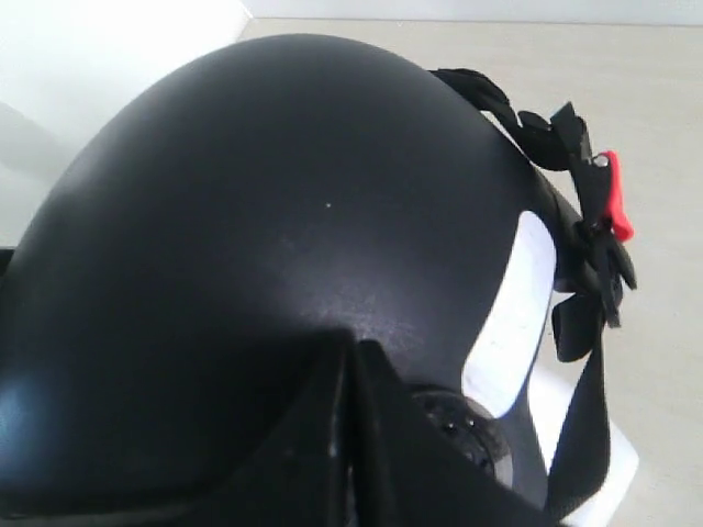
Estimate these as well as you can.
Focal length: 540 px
Input: Looking at this photo, would you say the surface at column 556, row 108 is nearer to the camera than the surface at column 97, row 453? Reply YES or NO.
Output: NO
Input: If I drew a straight line from the shell at column 276, row 198 to the surface at column 97, row 453, how long would it be in cm?
Output: 6
Input: hey which is further back, the surface at column 694, row 35 or the surface at column 428, row 377
Output: surface at column 694, row 35
Input: Length of the straight line joining the surface at column 428, row 377 and the surface at column 556, row 108 in cm?
Output: 47
Input: How far is the surface at column 293, row 255 located from the surface at column 694, row 35 in cm?
Output: 51
Input: From the camera, how far is the shell at column 276, row 198 in cm?
Output: 12
Input: Who's farther from the camera here, the surface at column 293, row 255 or the surface at column 698, row 305?
Output: surface at column 698, row 305
